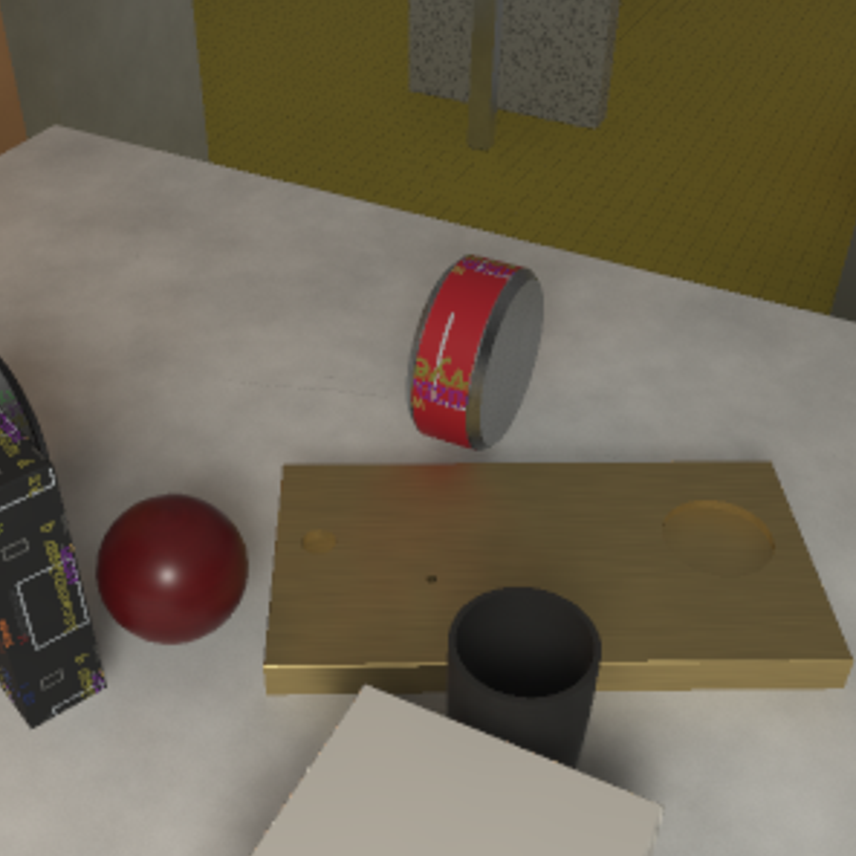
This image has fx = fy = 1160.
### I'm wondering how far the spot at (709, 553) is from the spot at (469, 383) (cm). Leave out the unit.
12.0

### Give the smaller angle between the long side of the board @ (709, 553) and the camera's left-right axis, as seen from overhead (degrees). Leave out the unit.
2

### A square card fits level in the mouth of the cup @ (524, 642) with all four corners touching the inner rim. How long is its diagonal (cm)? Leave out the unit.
4.4

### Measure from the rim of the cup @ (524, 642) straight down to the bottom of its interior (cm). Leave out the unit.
5.4

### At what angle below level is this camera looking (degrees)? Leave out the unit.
38

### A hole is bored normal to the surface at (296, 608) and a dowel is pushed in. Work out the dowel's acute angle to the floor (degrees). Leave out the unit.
90

